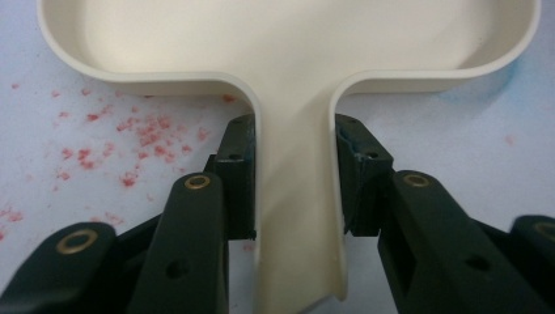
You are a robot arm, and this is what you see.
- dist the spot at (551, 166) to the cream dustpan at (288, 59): 11.0cm
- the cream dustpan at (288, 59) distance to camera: 10.7cm
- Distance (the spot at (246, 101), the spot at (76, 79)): 7.7cm
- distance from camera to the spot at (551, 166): 11.0cm
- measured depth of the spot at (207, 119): 11.4cm
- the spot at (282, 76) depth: 10.6cm
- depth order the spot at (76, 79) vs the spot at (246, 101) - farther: the spot at (76, 79)
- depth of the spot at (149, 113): 11.5cm
